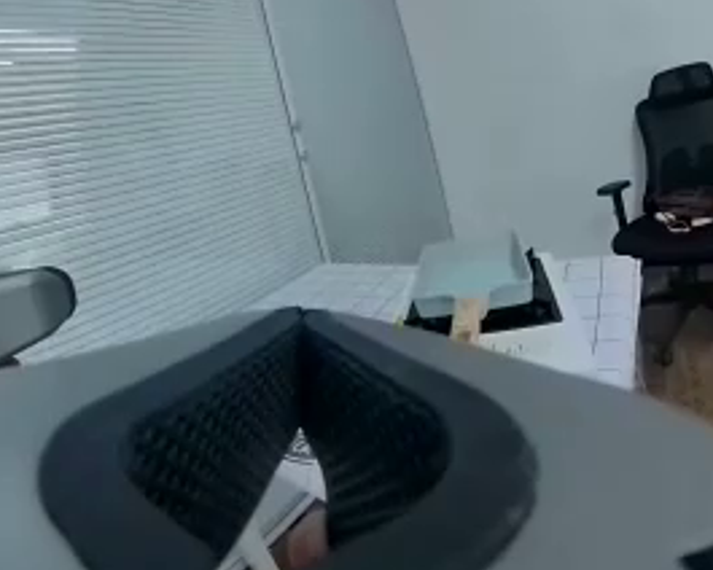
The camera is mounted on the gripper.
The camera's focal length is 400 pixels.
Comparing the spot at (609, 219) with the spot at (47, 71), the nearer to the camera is the spot at (47, 71).
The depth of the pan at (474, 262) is 67.3 cm.
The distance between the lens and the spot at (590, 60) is 171.6 cm.
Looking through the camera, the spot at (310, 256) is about 134.4 cm away.
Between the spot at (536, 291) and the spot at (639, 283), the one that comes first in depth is the spot at (536, 291).
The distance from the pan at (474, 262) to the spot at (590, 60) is 178.3 cm.
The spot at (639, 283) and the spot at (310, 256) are 92.3 cm apart.
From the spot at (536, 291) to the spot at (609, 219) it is 186.2 cm.
